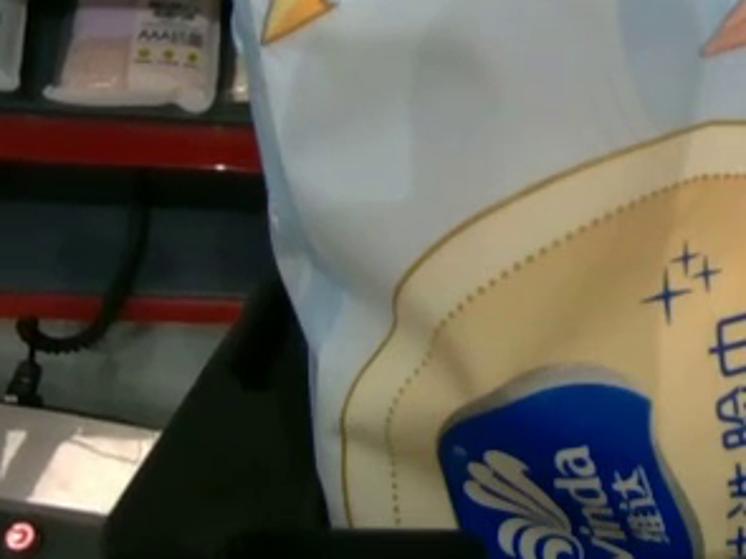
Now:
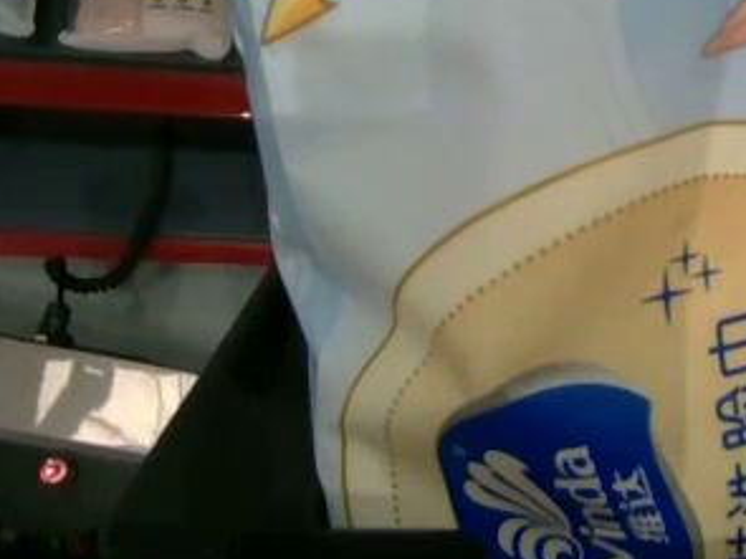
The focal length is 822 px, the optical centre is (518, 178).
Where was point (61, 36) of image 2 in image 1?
[46, 91]
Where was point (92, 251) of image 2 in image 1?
[65, 311]
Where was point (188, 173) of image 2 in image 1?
[163, 231]
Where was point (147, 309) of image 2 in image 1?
[120, 370]
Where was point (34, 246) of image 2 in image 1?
[5, 307]
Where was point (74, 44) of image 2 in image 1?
[58, 98]
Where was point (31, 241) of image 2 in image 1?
[3, 301]
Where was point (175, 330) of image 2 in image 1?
[147, 390]
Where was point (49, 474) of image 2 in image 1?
[16, 540]
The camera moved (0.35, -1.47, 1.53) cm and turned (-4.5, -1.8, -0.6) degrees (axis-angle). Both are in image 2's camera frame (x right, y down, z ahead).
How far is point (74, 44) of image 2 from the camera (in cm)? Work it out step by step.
Same point in image 1: (58, 98)
Lens distortion: small
Without the rotation = (58, 98) rotated by (4.5, 1.8, 0.6) degrees = (88, 29)
Shift in y = 29 - 44 = -15 px
Pixels from centre = 29 - 178 = -149 px
Depth = (focal length * move down - pixels from centre * move ahead) / shift = (822 * (-1.47) - (-149) * 1.53) / (-15) = (-1208.34 - (-227.97)) / (-15) = -980.37 / (-15) = 65.4 cm
